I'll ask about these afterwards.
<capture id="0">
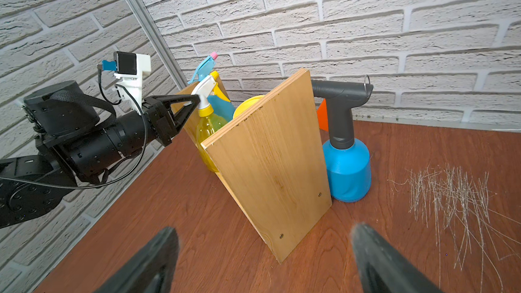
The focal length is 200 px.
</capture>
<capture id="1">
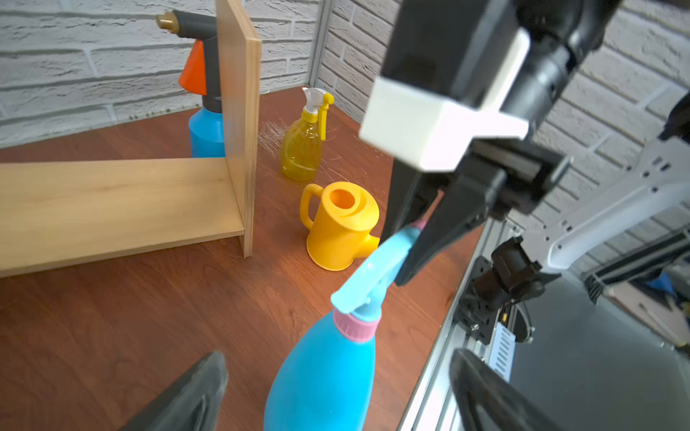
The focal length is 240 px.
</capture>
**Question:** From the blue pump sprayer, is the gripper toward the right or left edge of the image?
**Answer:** right

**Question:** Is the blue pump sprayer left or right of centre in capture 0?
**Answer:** right

